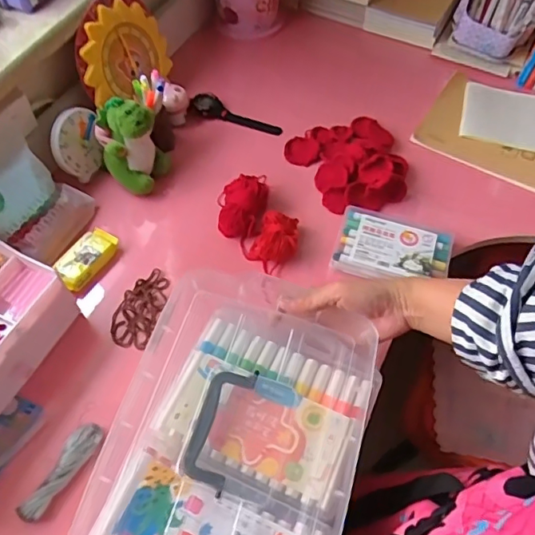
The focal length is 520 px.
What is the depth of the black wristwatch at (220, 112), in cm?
83.4
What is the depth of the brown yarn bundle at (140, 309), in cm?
64.7
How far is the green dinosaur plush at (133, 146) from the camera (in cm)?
71.9
